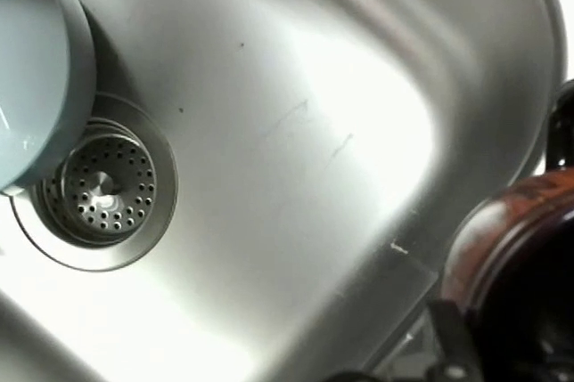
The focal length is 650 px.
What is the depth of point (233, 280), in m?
0.417
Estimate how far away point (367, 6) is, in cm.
37.6
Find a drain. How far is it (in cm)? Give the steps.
Position in the image: (95, 211)
Opposite edges: (52, 257), (159, 131)
Size in the image = √((159 - 52)² + (257 - 131)²) = 165 px
Actual size ≈ 11.0 cm
Depth = focal length × actual size / size in the image = 650 × 11.0 / 165 = 43.3 cm
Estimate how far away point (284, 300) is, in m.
0.414
